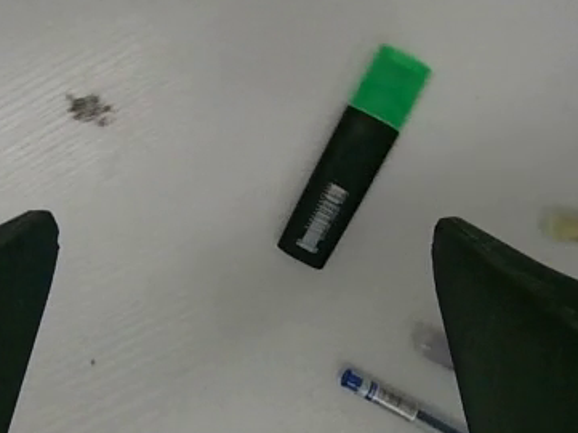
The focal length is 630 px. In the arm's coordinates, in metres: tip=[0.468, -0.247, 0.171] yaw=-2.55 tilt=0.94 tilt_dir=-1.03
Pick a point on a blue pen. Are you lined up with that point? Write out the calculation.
Blue pen: pixel (372, 390)
Going straight down, the gripper lands at: (233, 210)
Error right in the image ≈ 0.065 m
Error up in the image ≈ -0.084 m
Image right, in the arm's axes = (cos(yaw), sin(yaw)) = (cos(-2.55), sin(-2.55)) = (-0.830, -0.558)
Image up, in the arm's axes = (-sin(yaw), cos(yaw)) = (0.558, -0.830)
Move = error right × image right + error up × image up = 0.065 × (-0.830, -0.558) + (-0.084) × (0.558, -0.830) = (-0.101, 0.033) m
New position = tip + move = (0.468, -0.247) + (-0.101, 0.033) = (0.367, -0.214) m
Distance to move = √((-0.101)² + 0.033²) = 0.106 m
Lined up (within 0.02 m)? 0.106 ≥ 0.02, so no
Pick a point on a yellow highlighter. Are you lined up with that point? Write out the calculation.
Yellow highlighter: pixel (564, 225)
Going straight down, the gripper lands at: (233, 210)
Error right in the image ≈ 0.155 m
Error up in the image ≈ -0.006 m
Image right, in the arm's axes = (cos(yaw), sin(yaw)) = (cos(-2.55), sin(-2.55)) = (-0.830, -0.558)
Image up, in the arm's axes = (-sin(yaw), cos(yaw)) = (0.558, -0.830)
Move = error right × image right + error up × image up = 0.155 × (-0.830, -0.558) + (-0.006) × (0.558, -0.830) = (-0.132, -0.082) m
New position = tip + move = (0.468, -0.247) + (-0.132, -0.082) = (0.336, -0.329) m
Distance to move = √((-0.132)² + (-0.082)²) = 0.155 m
Lined up (within 0.02 m)? 0.155 ≥ 0.02, so no
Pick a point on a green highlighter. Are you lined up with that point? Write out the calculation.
Green highlighter: pixel (375, 114)
Going straight down, the gripper lands at: (233, 210)
Error right in the image ≈ 0.063 m
Error up in the image ≈ 0.044 m
Image right, in the arm's axes = (cos(yaw), sin(yaw)) = (cos(-2.55), sin(-2.55)) = (-0.830, -0.558)
Image up, in the arm's axes = (-sin(yaw), cos(yaw)) = (0.558, -0.830)
Move = error right × image right + error up × image up = 0.063 × (-0.830, -0.558) + 0.044 × (0.558, -0.830) = (-0.028, -0.072) m
New position = tip + move = (0.468, -0.247) + (-0.028, -0.072) = (0.440, -0.319) m
Distance to move = √((-0.028)² + (-0.072)²) = 0.077 m
Lined up (within 0.02 m)? 0.077 ≥ 0.02, so no
